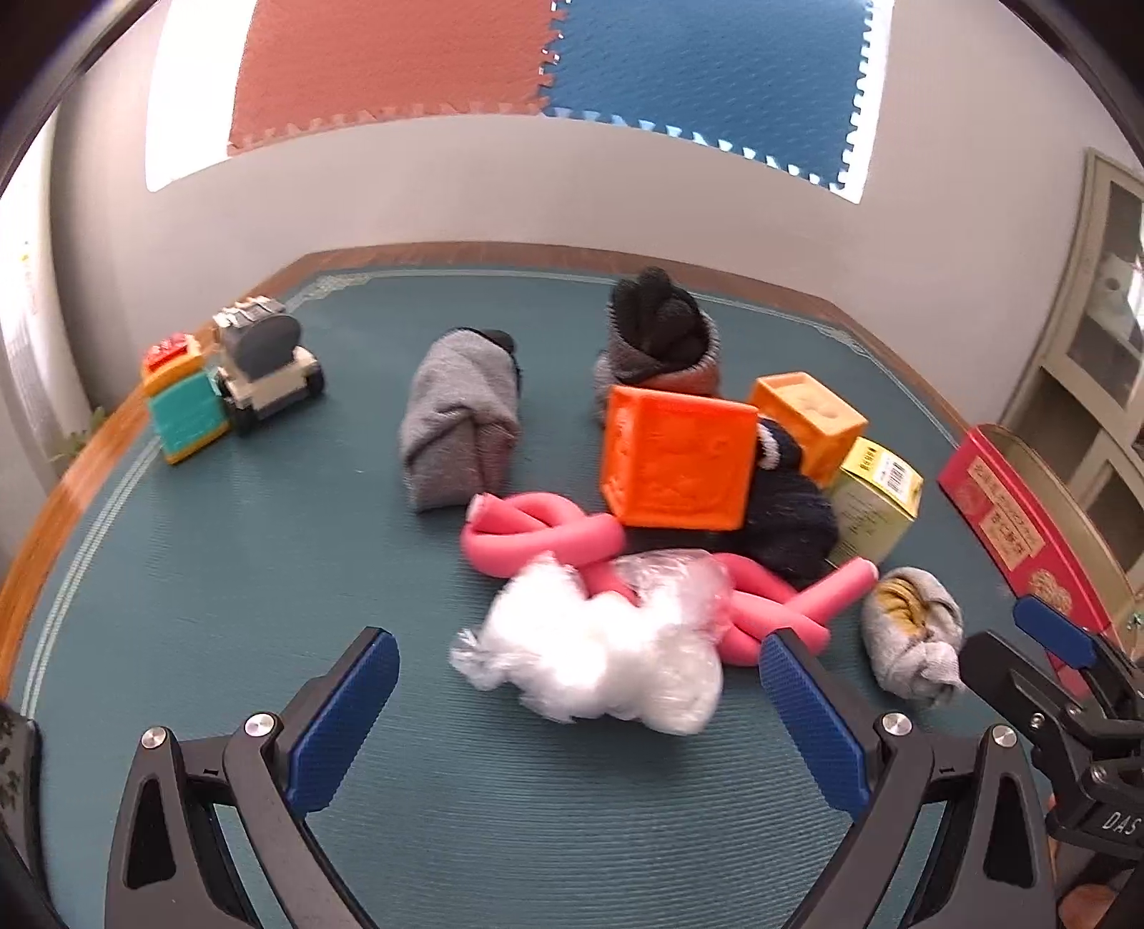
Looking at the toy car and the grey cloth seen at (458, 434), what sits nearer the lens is the grey cloth.
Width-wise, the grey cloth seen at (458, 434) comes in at 2.0 inches.
